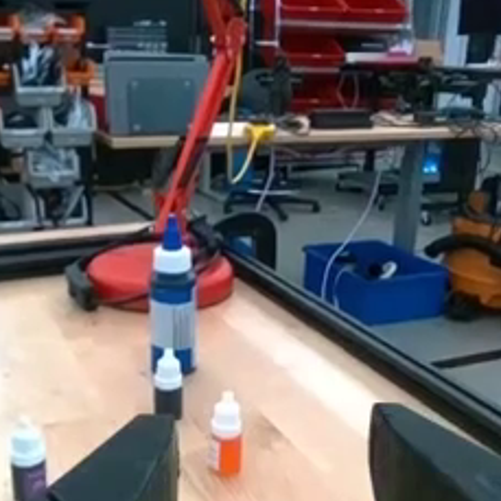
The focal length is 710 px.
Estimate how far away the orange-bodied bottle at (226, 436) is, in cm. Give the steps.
Physical span ~ 4.9 cm
Opposite edges: (226, 392), (226, 475)
Span in the image = 475 - 392 = 83 px
Distance from the camera = focal length * physical span / span in the image = 710 * 4.9 / 83 = 41.9 cm
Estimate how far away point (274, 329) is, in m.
0.62
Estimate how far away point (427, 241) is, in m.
3.44
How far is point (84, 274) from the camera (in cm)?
67.7
